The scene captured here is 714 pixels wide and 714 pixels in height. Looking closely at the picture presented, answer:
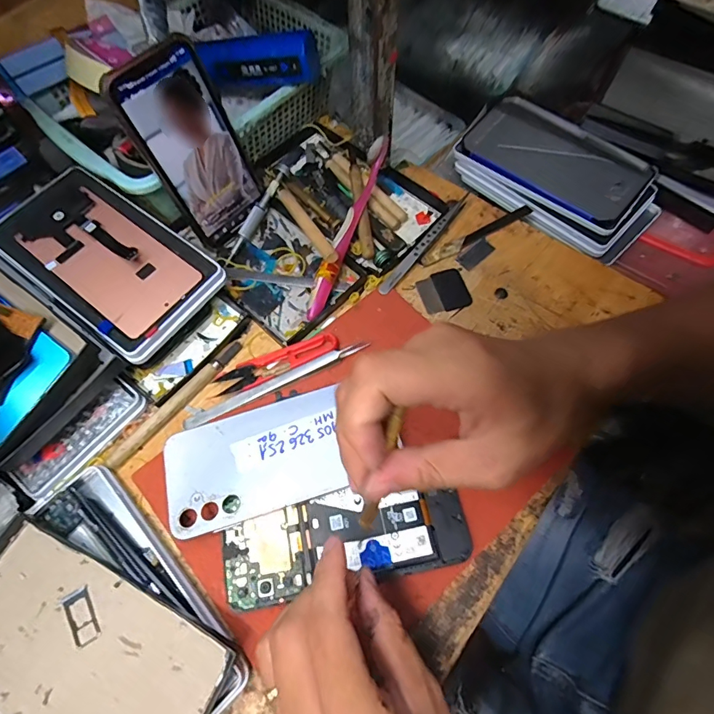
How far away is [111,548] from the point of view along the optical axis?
0.979ft

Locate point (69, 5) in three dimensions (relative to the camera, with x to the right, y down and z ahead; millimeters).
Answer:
(-253, -309, 390)

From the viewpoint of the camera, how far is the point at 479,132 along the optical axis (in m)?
0.473

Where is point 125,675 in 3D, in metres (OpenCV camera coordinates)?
(-0.136, 0.188, 0.262)

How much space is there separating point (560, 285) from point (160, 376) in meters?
0.348

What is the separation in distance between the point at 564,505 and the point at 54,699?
1.455 feet

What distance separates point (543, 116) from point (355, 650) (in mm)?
507

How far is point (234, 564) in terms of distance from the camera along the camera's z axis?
29.4 centimetres

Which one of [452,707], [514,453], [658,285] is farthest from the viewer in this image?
[658,285]

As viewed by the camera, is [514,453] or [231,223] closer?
[514,453]

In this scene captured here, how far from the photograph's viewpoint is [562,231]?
0.432 meters

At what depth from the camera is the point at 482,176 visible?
45.9 cm

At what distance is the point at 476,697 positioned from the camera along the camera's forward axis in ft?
1.209

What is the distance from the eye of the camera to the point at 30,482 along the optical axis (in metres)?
0.314

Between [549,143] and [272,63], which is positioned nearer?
[272,63]

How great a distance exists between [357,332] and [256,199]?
16.0 cm

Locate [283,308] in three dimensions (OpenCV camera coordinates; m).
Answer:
(-0.064, -0.042, 0.385)

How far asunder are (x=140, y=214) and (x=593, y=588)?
0.524 m

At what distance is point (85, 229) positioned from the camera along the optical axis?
0.364 meters

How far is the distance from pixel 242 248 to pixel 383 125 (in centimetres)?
17.4

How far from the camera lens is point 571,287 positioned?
0.387m

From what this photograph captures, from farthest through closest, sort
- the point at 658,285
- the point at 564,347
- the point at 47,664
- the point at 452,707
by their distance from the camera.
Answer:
the point at 658,285, the point at 452,707, the point at 47,664, the point at 564,347

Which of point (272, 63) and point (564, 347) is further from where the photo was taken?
point (272, 63)
